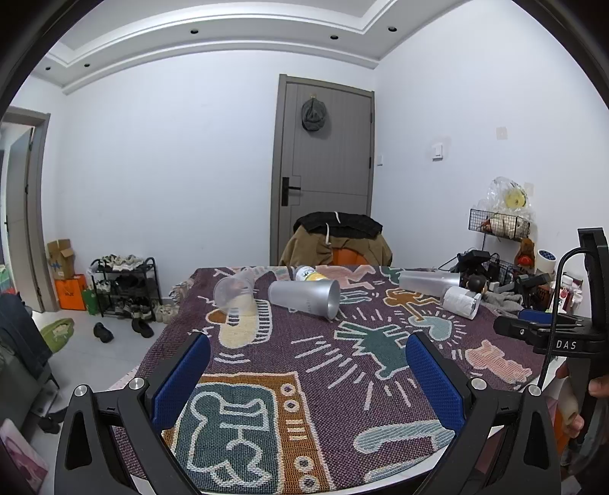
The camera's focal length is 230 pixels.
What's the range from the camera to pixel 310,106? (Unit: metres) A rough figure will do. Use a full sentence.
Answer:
Relative to the camera, pixel 310,106 sits at a depth of 1.59 metres.
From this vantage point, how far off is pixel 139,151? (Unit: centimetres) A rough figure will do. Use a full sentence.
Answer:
Pixel 139,151 has a depth from the camera of 141 centimetres.
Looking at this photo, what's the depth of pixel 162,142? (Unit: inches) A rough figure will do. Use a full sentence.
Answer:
Looking through the camera, pixel 162,142 is about 57 inches away.
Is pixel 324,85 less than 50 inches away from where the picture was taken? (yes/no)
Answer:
no
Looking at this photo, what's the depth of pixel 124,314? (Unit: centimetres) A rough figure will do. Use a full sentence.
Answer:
Seen from the camera, pixel 124,314 lies at a depth of 156 centimetres.
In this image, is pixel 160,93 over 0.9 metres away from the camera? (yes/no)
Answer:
yes
